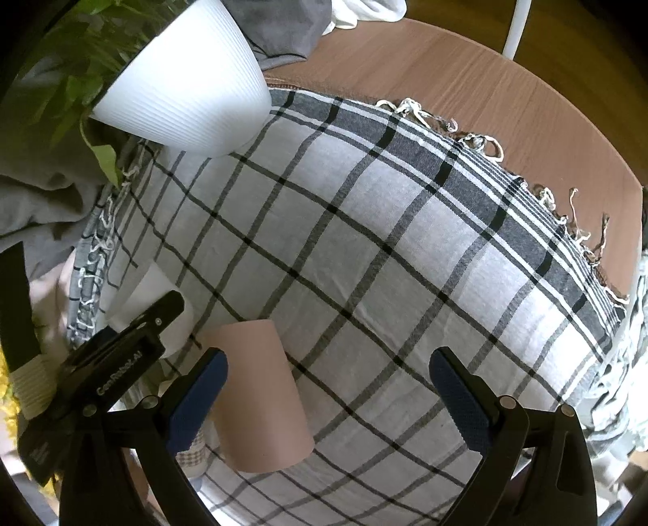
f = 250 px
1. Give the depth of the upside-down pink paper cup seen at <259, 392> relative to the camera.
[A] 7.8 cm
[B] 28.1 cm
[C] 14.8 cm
[C]
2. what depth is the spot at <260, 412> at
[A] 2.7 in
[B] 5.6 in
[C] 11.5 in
[B]
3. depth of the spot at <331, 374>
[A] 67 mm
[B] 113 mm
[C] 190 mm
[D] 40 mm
[C]
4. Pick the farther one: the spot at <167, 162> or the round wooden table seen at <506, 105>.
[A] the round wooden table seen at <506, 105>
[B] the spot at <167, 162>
[B]
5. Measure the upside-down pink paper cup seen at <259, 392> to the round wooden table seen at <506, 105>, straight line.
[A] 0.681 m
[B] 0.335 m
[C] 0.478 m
[B]
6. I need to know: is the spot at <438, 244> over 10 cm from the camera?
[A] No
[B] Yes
[B]
